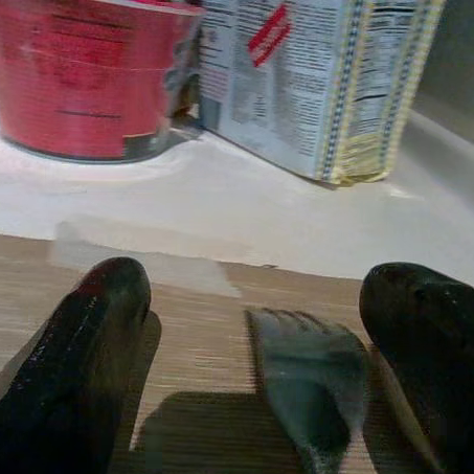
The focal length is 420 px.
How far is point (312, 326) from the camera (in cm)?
13.1
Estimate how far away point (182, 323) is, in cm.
13.1
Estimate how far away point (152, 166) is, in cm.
24.4
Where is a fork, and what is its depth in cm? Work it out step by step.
Pixel: (310, 382)
Endpoints: (266, 401), (365, 385)
Apparent size = √((365 − 266)² + (401 − 385)²) = 100 px
Real size ≈ 2.7 cm
Distance = focal length × real size ÷ apparent size = 420 × 2.7 ÷ 100 = 11.3 cm
